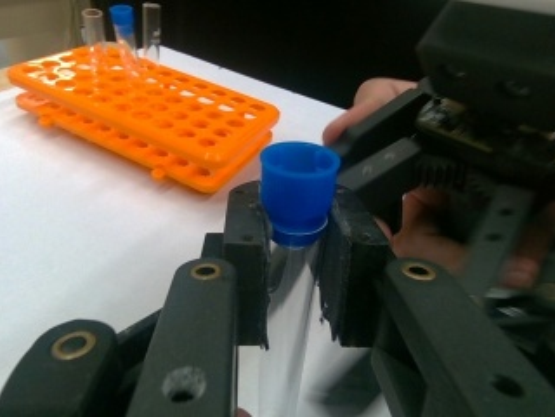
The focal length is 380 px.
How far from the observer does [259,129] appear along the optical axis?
0.339 meters

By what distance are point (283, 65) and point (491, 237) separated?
1110 millimetres

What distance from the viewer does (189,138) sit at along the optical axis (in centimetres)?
30.3

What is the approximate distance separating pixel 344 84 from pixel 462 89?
3.279 ft

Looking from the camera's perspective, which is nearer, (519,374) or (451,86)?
(519,374)

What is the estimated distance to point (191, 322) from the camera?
5.9cm

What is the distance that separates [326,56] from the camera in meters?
1.054

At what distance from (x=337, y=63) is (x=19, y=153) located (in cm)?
89.8

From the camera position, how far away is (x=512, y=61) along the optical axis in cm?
10.2

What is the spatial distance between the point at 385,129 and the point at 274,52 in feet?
3.499

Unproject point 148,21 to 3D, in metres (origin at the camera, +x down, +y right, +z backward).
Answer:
(-0.173, -0.120, -0.339)

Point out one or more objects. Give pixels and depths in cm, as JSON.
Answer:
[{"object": "blue cap", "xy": [300, 186], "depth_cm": 8.8}]

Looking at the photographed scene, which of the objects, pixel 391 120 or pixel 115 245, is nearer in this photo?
pixel 391 120

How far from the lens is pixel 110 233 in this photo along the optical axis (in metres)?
0.273

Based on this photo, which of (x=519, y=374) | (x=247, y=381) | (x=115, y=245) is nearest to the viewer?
(x=519, y=374)

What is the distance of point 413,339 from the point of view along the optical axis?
63mm

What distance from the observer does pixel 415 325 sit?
2.45 inches

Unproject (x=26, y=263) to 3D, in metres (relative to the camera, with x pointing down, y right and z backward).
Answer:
(0.036, -0.167, -0.238)
